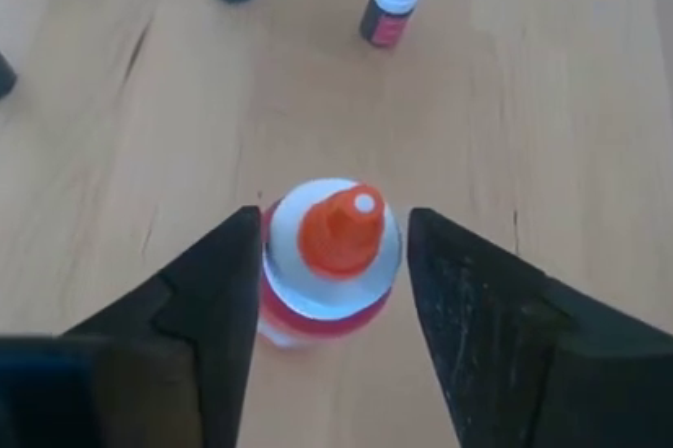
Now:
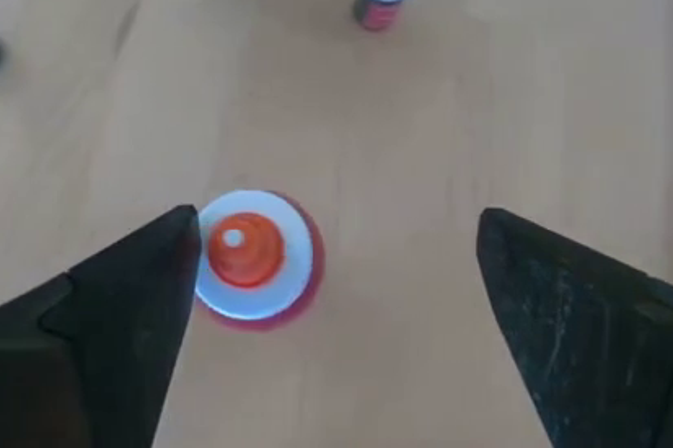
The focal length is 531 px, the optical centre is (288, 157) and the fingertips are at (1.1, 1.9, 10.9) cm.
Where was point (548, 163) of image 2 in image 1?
[563, 165]
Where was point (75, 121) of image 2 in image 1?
[87, 141]
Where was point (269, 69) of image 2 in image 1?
[282, 85]
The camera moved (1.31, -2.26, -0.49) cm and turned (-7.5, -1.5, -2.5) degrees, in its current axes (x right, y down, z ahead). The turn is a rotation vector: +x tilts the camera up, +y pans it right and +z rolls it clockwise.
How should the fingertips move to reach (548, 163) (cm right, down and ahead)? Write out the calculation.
In image 1: (563, 165)
Lens distortion: small
With the camera's turn undone = (563, 165) rotated by (7.5, 1.5, 2.5) degrees = (583, 107)
Parallax in y = 107 − 163 = -56 px
Pixels from centre = 107 − 157 = -50 px
Depth = (focal length × move down − pixels from centre × move ahead) ÷ parallax = (531 × (-2.26) − (-50) × (-0.49)) ÷ (-56) = (-1200.06 − 24.5) ÷ (-56) = -1224.56 ÷ (-56) = 21.9 cm
Right of the camera = (x − centre x) × depth ÷ focal length = (548 − 288) × 21.9 ÷ 531 = 10.7 cm
Down from the camera = (y − centre y) × depth ÷ focal length = (163 − 157) × 21.9 ÷ 531 = 0.2 cm
From the fingertips = (right, down, depth) − fingertips = (10.7, 0.2, 21.9) − (1.1, 1.9, 10.9) = (9.6, -1.7, 11.0) cm
Is that point where the fingertips would close? no
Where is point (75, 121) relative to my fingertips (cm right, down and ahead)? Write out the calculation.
In image 1: (87, 141)
Lens distortion: small
With the camera's turn undone = (87, 141) rotated by (7.5, 1.5, 2.5) degrees = (103, 63)
Parallax in y = 63 − 121 = -58 px
Pixels from centre = 63 − 157 = -94 px
Depth = (focal length × move down − pixels from centre × move ahead) ÷ parallax = (531 × (-2.26) − (-94) × (-0.49)) ÷ (-58) = (-1200.06 − 46.06) ÷ (-58) = -1246.12 ÷ (-58) = 21.5 cm
Right of the camera = (x − centre x) × depth ÷ focal length = (75 − 288) × 21.5 ÷ 531 = -8.6 cm
Down from the camera = (y − centre y) × depth ÷ focal length = (121 − 157) × 21.5 ÷ 531 = -1.5 cm
From the fingertips = (right, down, depth) − fingertips = (-8.6, -1.5, 21.5) − (1.1, 1.9, 10.9) = (-9.7, -3.4, 10.6) cm
Is that point where the fingertips would close? no
